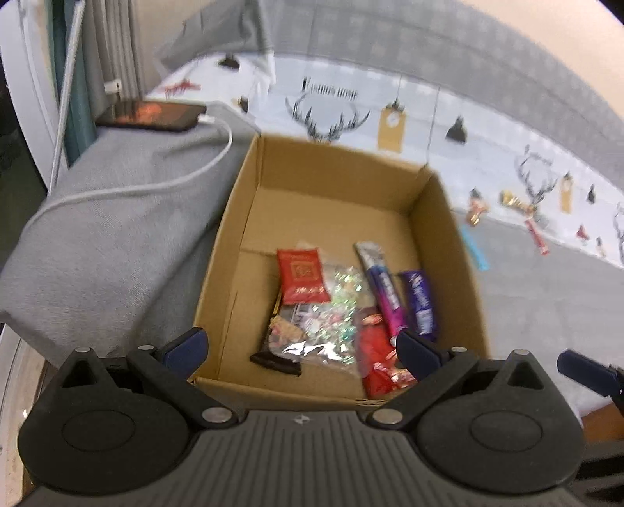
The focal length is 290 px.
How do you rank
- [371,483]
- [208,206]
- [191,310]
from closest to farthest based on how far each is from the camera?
[371,483], [191,310], [208,206]

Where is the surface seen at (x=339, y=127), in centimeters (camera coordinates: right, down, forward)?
(8.0, -30.0, 60.6)

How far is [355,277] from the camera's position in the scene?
383 millimetres

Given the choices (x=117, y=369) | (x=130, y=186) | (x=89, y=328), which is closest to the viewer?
(x=117, y=369)

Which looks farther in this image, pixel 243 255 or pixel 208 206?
pixel 243 255

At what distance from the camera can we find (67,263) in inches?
7.46

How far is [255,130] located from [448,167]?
468 mm

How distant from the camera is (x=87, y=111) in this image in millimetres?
529

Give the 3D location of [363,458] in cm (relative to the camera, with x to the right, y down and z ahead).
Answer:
(1.1, 3.6, 4.3)

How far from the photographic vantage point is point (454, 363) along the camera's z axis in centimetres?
7.8

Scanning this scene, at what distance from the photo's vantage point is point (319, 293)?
32.6 cm

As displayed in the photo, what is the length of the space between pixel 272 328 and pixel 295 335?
25 millimetres

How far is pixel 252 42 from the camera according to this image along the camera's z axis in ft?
1.620

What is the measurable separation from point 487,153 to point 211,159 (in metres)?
0.651

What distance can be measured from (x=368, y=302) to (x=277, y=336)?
130 mm

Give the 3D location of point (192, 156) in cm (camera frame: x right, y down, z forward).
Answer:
(-12.8, -11.8, 30.1)

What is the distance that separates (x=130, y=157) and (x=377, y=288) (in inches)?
13.34

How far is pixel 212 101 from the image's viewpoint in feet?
1.217

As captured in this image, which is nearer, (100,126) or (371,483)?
(371,483)

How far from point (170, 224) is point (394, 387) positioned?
300mm

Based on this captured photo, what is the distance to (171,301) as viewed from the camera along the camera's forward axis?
0.272 m

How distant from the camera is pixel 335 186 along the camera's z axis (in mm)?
448

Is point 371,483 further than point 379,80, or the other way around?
point 379,80
